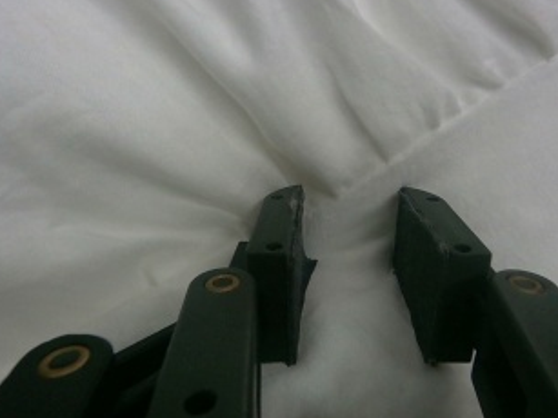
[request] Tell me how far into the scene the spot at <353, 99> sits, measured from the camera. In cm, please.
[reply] 13.5 centimeters
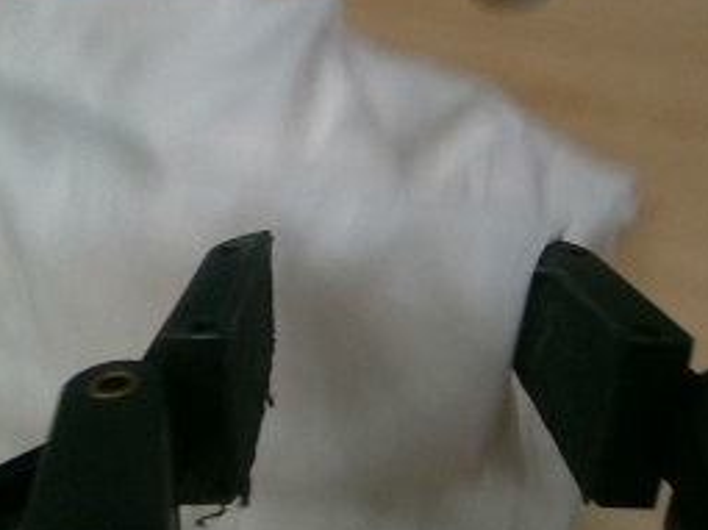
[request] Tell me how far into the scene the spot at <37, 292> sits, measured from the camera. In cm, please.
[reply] 15.9 centimeters
